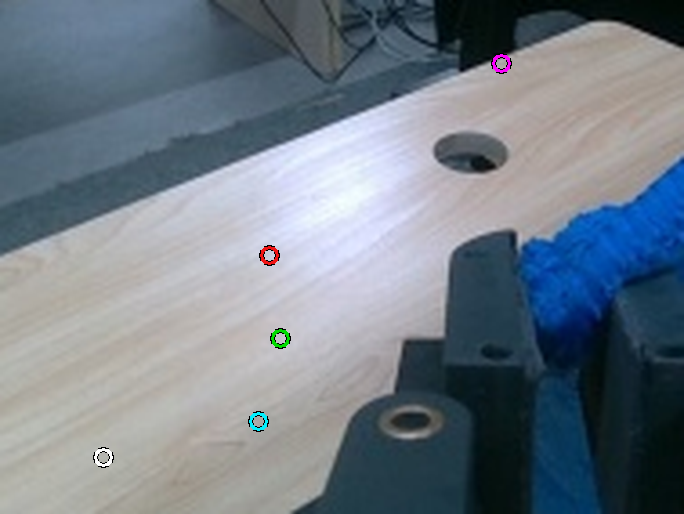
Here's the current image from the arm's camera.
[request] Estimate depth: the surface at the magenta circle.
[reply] The surface at the magenta circle appears at a camera distance of 23.9 in.
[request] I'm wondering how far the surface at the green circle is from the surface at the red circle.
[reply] Straight-line distance, the surface at the red circle to the surface at the green circle: 2.5 in.
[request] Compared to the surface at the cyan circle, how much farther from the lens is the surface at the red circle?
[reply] In this image, the surface at the red circle is behind the surface at the cyan circle by roughly 3.4 in.
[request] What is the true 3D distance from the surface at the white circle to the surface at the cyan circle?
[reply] Measured in 3D, the distance from the surface at the white circle to the surface at the cyan circle is 2.5 in.
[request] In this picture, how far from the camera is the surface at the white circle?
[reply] Relative to the camera, the surface at the white circle sits at a depth of 13.6 in.
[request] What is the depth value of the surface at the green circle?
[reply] In camera coordinates, the surface at the green circle has a depth of 15.5 in.
